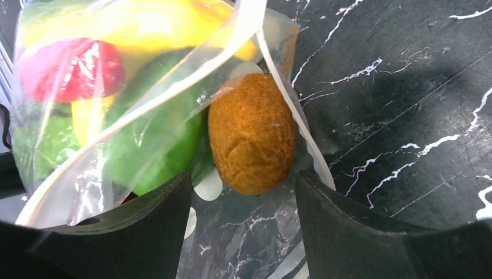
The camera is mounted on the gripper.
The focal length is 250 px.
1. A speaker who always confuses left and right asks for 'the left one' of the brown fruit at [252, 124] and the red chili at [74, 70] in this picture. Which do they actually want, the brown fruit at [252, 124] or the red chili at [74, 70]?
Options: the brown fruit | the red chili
the brown fruit
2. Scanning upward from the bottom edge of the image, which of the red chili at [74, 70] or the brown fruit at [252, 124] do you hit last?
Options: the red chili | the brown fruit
the red chili
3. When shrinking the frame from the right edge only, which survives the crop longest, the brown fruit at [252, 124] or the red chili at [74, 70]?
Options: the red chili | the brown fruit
the red chili
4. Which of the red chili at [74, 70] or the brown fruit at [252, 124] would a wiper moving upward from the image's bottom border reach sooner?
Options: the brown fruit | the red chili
the brown fruit
